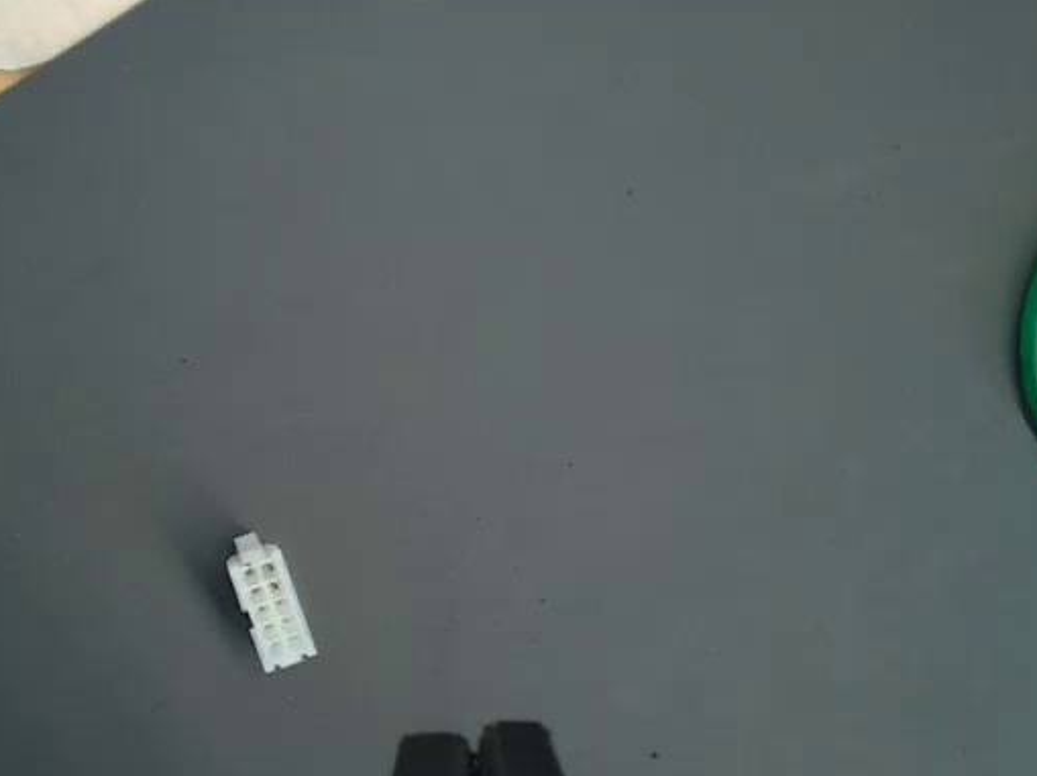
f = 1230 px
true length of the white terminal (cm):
3.2
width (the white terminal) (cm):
1.2
